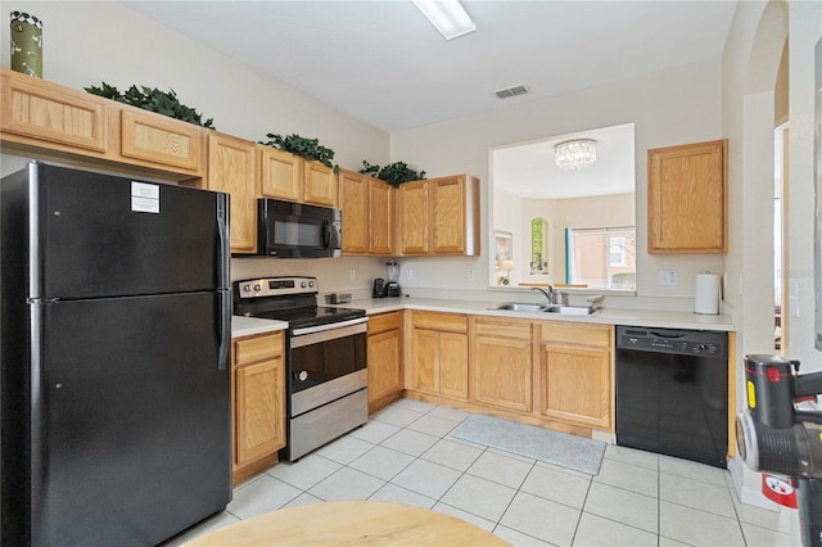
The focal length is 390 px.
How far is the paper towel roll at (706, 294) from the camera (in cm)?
272.9
